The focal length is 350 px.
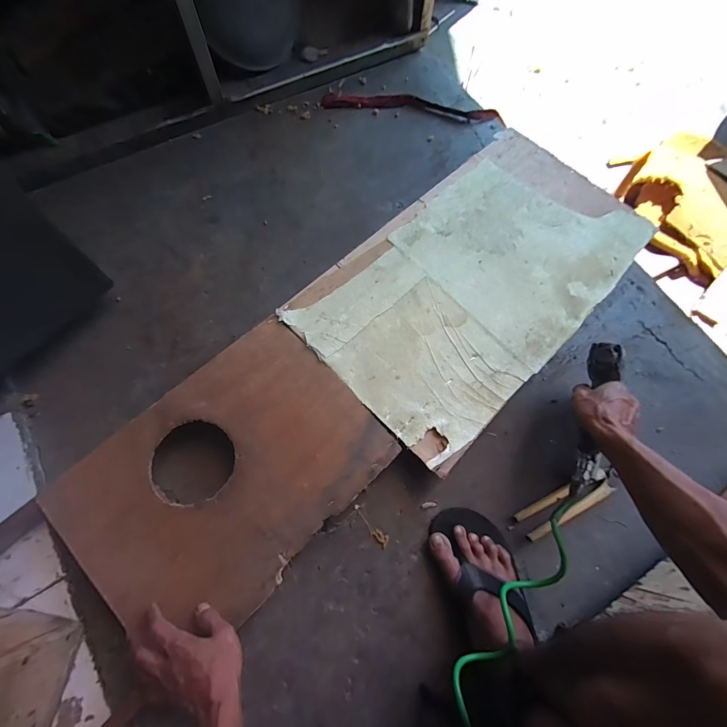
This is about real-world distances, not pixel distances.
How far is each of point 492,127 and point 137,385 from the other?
1001 mm

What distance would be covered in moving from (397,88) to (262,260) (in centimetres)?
62.5

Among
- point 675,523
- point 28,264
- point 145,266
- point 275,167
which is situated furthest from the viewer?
point 275,167

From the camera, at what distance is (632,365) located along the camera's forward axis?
682 mm

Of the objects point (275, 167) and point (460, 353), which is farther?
point (275, 167)

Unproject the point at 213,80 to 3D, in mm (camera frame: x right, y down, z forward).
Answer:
(-337, -634, 777)

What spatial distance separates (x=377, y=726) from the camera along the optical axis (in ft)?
1.58

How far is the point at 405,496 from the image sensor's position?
57.9 cm

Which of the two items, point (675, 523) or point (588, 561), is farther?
point (588, 561)

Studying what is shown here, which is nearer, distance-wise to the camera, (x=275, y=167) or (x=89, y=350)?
(x=89, y=350)

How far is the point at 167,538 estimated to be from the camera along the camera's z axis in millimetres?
489

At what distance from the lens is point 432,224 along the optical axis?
70.3 cm

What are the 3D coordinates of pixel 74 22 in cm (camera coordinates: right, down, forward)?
(-53.8, -63.5, 64.6)

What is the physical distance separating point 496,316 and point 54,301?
2.603 ft

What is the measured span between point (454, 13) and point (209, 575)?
1.80 m

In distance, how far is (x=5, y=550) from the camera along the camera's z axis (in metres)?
0.50

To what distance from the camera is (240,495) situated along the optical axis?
520mm

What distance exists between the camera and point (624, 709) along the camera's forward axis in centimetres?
23.4

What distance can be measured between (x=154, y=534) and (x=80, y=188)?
0.75m

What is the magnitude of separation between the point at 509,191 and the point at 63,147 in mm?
976

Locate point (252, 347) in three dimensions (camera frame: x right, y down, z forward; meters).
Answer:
(-0.191, -0.027, 0.597)

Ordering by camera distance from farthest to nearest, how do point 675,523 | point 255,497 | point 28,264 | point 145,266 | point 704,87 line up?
point 704,87, point 145,266, point 28,264, point 255,497, point 675,523

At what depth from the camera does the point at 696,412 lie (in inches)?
26.08
